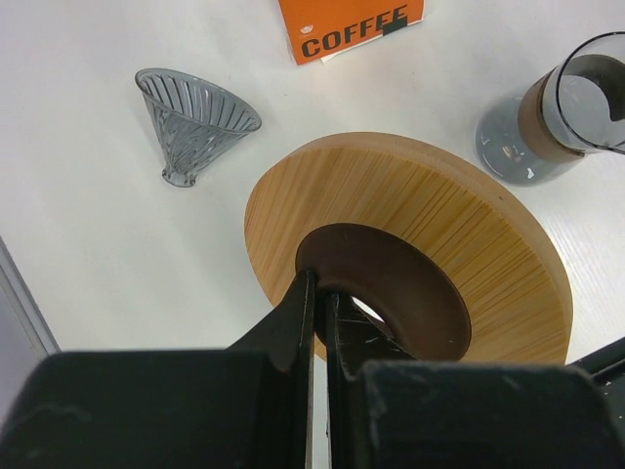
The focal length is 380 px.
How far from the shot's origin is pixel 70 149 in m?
0.400

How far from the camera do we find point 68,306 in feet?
1.321

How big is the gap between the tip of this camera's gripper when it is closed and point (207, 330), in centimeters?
27.6

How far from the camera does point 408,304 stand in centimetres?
11.6

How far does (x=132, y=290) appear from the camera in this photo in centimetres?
39.5

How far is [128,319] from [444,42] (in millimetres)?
421

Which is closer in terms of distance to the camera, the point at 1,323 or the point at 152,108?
the point at 152,108

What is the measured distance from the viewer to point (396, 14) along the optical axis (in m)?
0.338

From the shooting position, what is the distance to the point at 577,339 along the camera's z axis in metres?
0.356

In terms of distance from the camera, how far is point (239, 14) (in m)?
0.380

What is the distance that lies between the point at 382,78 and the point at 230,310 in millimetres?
273

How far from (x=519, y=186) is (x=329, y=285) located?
1.005 feet

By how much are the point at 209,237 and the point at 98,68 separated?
214 mm

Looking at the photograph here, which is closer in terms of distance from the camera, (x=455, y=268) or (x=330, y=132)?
(x=455, y=268)

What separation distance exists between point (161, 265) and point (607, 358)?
44.4 centimetres

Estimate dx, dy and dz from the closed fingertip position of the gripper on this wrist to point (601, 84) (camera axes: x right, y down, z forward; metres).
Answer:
(0.194, -0.123, 0.110)

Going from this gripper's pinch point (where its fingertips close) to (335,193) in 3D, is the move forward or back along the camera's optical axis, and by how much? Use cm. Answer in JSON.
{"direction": "back", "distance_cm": 3.3}

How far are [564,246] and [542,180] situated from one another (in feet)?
0.216

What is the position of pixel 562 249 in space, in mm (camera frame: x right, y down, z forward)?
(230, 14, 356)

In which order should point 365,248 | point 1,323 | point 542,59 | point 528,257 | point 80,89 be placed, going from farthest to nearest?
1. point 1,323
2. point 80,89
3. point 542,59
4. point 365,248
5. point 528,257

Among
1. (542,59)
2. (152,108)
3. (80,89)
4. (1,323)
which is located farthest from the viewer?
(1,323)

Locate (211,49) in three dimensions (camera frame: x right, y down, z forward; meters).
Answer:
(-0.107, -0.188, 0.384)

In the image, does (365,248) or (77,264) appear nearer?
(365,248)

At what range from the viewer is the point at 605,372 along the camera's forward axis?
0.355 metres

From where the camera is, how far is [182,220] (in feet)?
1.276

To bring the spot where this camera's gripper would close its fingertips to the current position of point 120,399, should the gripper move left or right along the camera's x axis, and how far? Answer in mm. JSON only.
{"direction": "left", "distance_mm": 17}

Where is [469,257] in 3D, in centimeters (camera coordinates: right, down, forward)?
(4.1, 0.6, 10.4)
